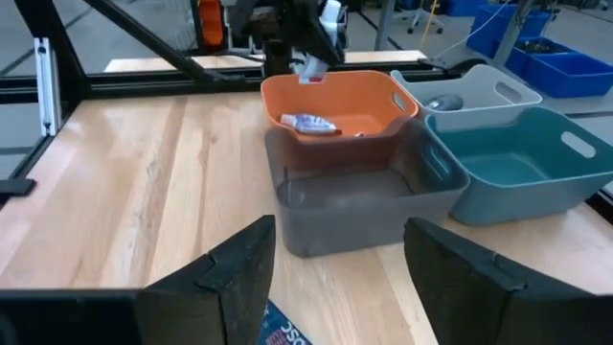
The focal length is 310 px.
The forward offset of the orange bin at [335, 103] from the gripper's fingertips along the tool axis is 0.424 m.
